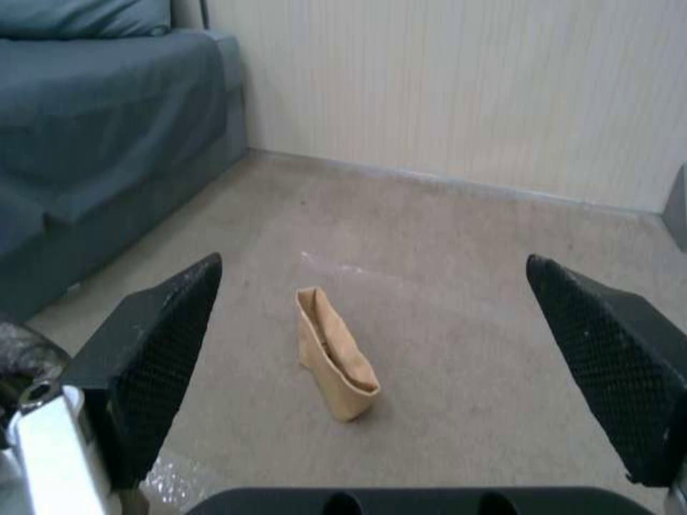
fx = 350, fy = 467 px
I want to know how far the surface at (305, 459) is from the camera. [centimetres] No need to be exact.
approx. 48 centimetres

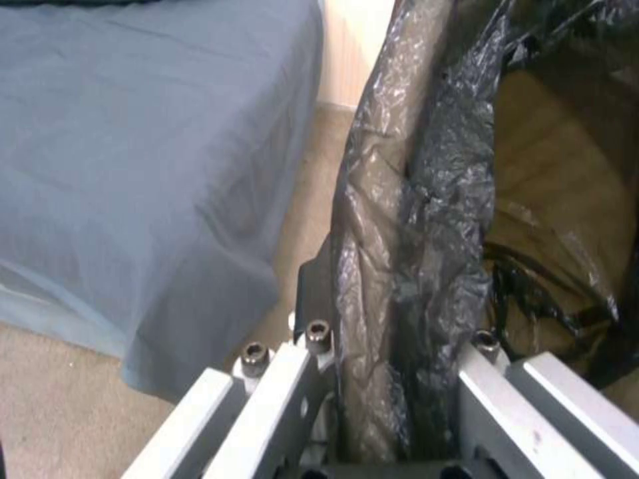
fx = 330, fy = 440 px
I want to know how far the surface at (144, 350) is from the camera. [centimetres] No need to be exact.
approx. 33 centimetres

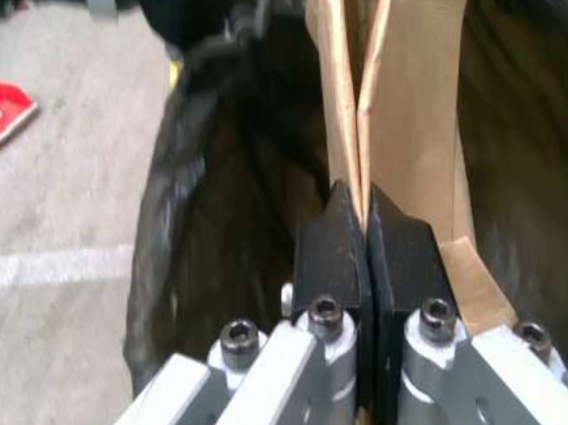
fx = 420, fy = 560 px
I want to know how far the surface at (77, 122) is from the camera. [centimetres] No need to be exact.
approx. 90 centimetres

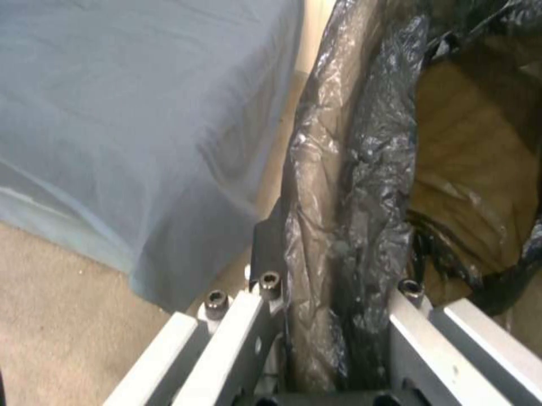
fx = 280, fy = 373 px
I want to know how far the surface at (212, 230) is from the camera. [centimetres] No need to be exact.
approx. 38 centimetres

